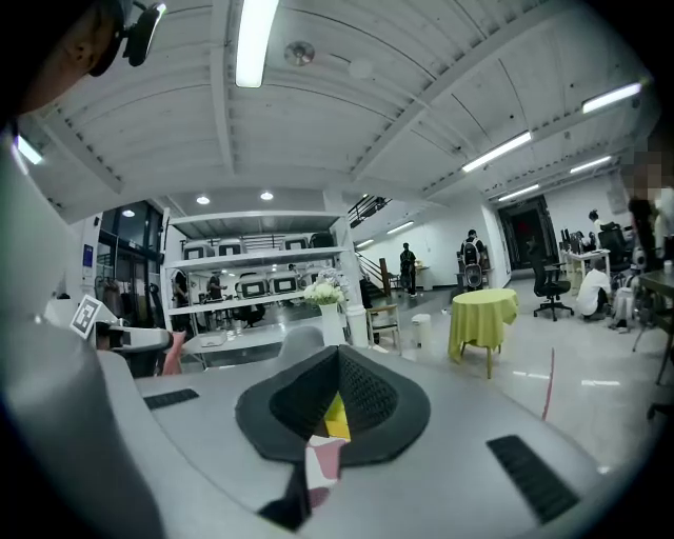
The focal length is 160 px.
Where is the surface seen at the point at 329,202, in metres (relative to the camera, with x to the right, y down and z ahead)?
(-0.160, -1.088, 2.546)

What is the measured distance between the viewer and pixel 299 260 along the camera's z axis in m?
2.075

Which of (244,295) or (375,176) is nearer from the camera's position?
(244,295)

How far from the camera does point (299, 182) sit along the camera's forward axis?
2350 millimetres

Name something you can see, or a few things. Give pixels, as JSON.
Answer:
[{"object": "yellow box", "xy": [338, 416]}]

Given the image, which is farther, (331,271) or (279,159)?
(279,159)

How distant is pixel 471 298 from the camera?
1226mm

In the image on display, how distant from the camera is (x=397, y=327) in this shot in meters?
1.960

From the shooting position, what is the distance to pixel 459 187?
334.3 cm

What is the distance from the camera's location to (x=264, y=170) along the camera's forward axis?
2126 millimetres

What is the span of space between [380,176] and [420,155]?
87.9 centimetres

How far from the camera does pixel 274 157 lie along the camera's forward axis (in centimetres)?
198.9

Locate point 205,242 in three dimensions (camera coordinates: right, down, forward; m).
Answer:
(-1.430, -0.267, 1.406)

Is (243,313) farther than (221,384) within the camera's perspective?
Yes

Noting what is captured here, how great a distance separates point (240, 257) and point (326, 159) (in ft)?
6.600

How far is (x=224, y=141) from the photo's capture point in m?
1.251

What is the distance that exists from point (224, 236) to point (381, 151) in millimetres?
2460

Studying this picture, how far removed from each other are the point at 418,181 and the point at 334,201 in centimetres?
218.7
